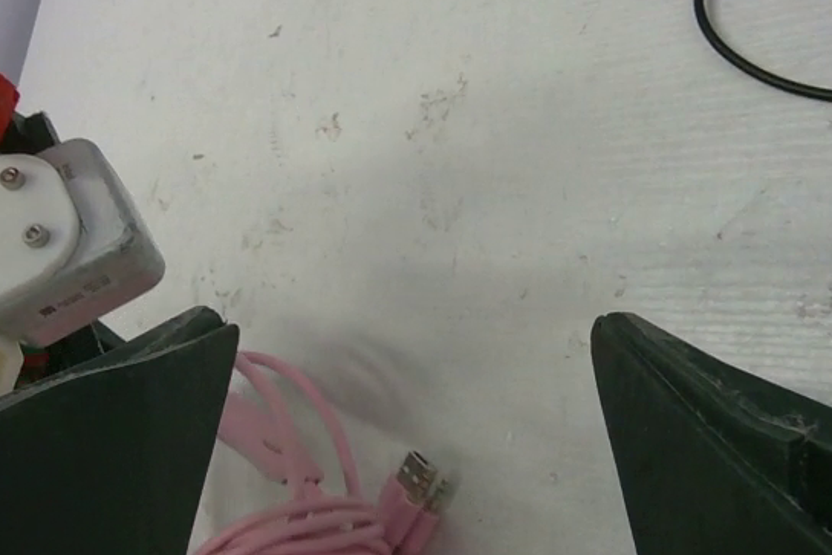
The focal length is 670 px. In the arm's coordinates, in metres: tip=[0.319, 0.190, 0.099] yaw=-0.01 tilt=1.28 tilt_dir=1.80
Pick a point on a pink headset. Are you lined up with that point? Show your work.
Pink headset: pixel (321, 552)
Going straight down, the gripper lands at: (598, 368)
Offset right in the picture ≈ -0.067 m
Offset up in the picture ≈ -0.056 m
Picture right, in the arm's axes = (cos(yaw), sin(yaw)) = (cos(-0.01), sin(-0.01)) = (1.000, -0.010)
Picture up, in the arm's axes = (-sin(yaw), cos(yaw)) = (0.010, 1.000)
Move = offset right · picture right + offset up · picture up = -0.067 · (1.000, -0.010) + (-0.056) · (0.010, 1.000) = (-0.068, -0.055) m
Goal = tip + move = (0.319, 0.190) + (-0.068, -0.055) = (0.251, 0.135) m
Length of the move = √((-0.068)² + (-0.055)²) = 0.087 m
Lined up (within 0.02 m)? 0.087 ≥ 0.02, so no
